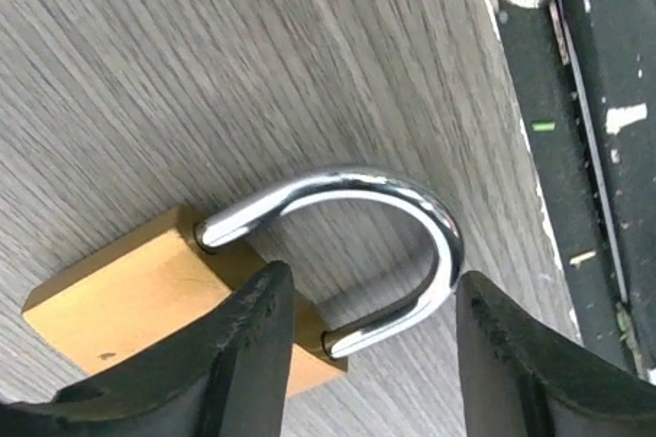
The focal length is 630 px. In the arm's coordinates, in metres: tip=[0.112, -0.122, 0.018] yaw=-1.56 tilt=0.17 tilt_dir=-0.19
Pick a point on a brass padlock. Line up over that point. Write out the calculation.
Brass padlock: at (157, 279)
Spot straight below the gripper: (369, 247)
Error right in the image ≈ -0.048 m
Error up in the image ≈ 0.008 m (measured in the arm's xy plane; from this camera angle, the point appears below the landing spot)
Image right, in the arm's axes = (cos(yaw), sin(yaw)) = (cos(-1.56), sin(-1.56)) = (0.011, -1.000)
Image up, in the arm's axes = (-sin(yaw), cos(yaw)) = (1.000, 0.011)
Move = error right · image right + error up · image up = -0.048 · (0.011, -1.000) + 0.008 · (1.000, 0.011) = (0.007, 0.048) m
Goal = tip + move = (0.112, -0.122) + (0.007, 0.048) = (0.119, -0.074) m
Distance to move = √(0.007² + 0.048²) = 0.049 m
Lined up to begin with (within 0.02 m)? 0.049 ≥ 0.02, so no
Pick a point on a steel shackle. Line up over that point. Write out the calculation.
Steel shackle: at (336, 183)
Spot straight below the gripper: (369, 247)
Error right in the image ≈ -0.007 m
Error up in the image ≈ 0.026 m
Image right, in the arm's axes = (cos(yaw), sin(yaw)) = (cos(-1.56), sin(-1.56)) = (0.011, -1.000)
Image up, in the arm's axes = (-sin(yaw), cos(yaw)) = (1.000, 0.011)
Move = error right · image right + error up · image up = -0.007 · (0.011, -1.000) + 0.026 · (1.000, 0.011) = (0.026, 0.007) m
Goal = tip + move = (0.112, -0.122) + (0.026, 0.007) = (0.138, -0.115) m
Distance to move = √(0.026² + 0.007²) = 0.027 m
Lined up to begin with (within 0.02 m)? 0.027 ≥ 0.02, so no
